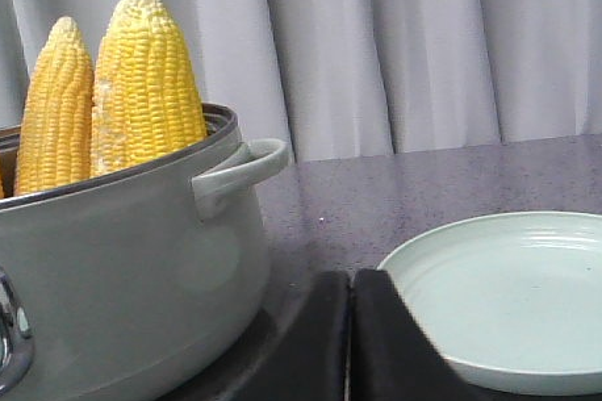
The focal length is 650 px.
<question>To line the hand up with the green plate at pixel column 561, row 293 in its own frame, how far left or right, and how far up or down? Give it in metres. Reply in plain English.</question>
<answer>The gripper should go 0.134 m right and 0.156 m down.</answer>
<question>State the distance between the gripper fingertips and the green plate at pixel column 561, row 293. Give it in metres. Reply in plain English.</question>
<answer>Close to 0.321 m.</answer>
